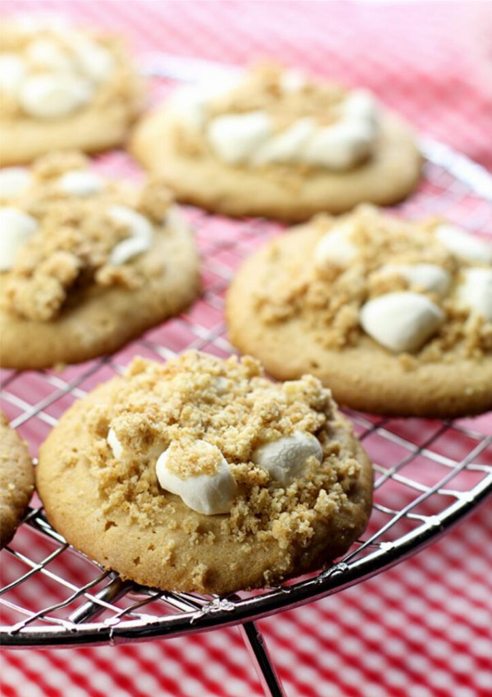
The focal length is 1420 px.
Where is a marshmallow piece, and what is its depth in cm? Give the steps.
Location: (401, 320)
Endpoints: (359, 320), (443, 320)
Size in the image = 443 - 359 = 84 px
Actual size: about 2.1 cm
Depth = focal length * actual size / size in the image = 1420 * 2.1 / 84 = 35.5 cm
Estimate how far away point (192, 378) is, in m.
0.324
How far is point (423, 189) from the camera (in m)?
0.454
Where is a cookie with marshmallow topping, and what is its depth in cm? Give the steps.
Location: (207, 474)
Endpoints: (37, 469), (371, 483)
Size in the image = sqrt((371 - 37)^2 + (483 - 469)^2) = 334 px
Actual size: about 7.3 cm
Depth = focal length * actual size / size in the image = 1420 * 7.3 / 334 = 31.0 cm
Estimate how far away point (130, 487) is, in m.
0.308
